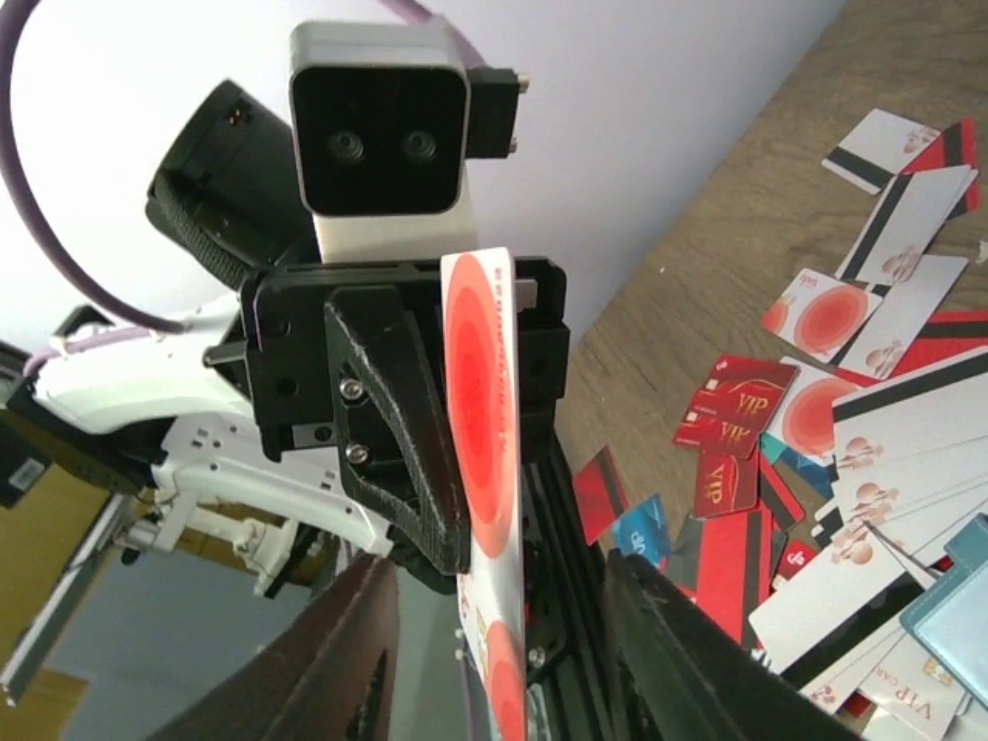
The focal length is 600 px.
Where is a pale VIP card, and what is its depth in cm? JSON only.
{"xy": [880, 346], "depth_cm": 37.0}
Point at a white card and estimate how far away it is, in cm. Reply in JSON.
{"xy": [911, 212], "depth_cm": 40.0}
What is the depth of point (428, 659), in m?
0.659
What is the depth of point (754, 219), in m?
0.548
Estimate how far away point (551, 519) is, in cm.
57.5
